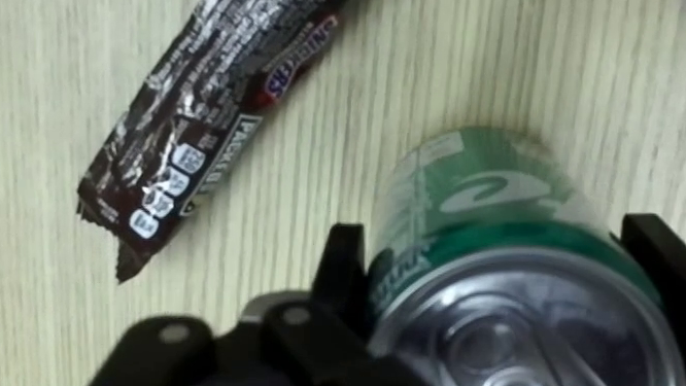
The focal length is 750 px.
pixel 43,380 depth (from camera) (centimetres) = 27.2
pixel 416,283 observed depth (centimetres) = 13.0
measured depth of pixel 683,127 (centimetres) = 21.5
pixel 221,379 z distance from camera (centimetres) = 11.5
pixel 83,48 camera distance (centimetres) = 23.0
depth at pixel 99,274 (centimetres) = 25.6
